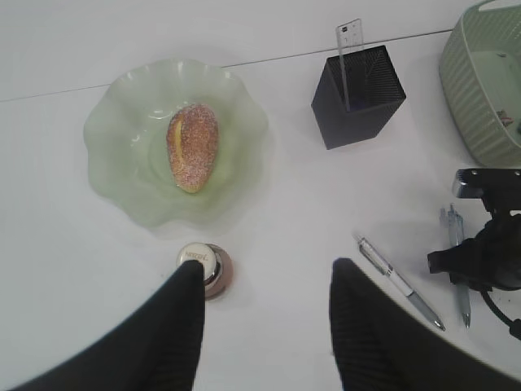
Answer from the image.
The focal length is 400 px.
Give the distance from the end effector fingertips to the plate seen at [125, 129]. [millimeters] 447 millimeters
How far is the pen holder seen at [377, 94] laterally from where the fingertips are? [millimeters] right 143 millimeters
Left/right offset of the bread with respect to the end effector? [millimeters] left 85 millimeters
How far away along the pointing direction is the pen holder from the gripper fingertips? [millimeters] 417 millimeters
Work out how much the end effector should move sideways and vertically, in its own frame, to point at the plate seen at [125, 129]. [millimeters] left 179 millimeters and down 50 millimeters
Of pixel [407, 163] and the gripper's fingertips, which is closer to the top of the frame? pixel [407, 163]
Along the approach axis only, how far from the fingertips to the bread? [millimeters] 357 millimeters
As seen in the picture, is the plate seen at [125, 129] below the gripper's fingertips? no
